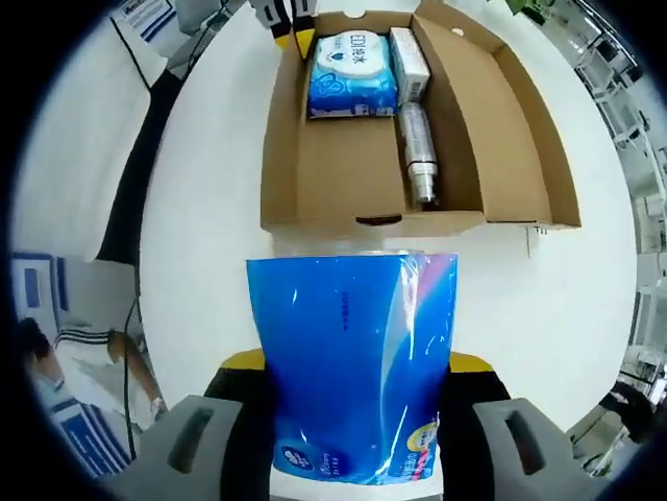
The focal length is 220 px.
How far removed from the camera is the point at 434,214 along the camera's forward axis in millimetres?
127

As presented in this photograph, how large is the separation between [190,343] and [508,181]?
15.83 inches

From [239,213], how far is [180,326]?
0.18 m

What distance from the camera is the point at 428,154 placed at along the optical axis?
0.19m

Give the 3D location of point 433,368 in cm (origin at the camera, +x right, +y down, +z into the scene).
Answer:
(3.3, 4.5, 7.5)

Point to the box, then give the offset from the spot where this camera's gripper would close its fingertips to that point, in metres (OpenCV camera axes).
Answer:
(334, 177), offset (-0.029, -0.136, 0.094)

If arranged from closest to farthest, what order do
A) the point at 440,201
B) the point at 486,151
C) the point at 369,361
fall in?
the point at 369,361 < the point at 486,151 < the point at 440,201

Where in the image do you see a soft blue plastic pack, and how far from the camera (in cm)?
[352, 397], 7.0 cm

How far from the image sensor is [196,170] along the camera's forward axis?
0.761ft

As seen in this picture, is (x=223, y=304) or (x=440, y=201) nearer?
(x=440, y=201)

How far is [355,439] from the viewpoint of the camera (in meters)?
0.07

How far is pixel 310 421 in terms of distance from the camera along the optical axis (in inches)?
2.78

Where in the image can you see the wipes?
(352,61)

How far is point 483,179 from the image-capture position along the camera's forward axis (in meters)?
0.13

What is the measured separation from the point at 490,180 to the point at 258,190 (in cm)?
23.0

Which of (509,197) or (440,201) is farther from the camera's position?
(440,201)

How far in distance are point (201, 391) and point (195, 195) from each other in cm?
27.7

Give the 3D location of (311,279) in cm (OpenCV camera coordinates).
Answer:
(-1.3, 0.8, 7.3)

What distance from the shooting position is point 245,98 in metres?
0.24

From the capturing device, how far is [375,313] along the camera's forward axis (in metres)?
0.07
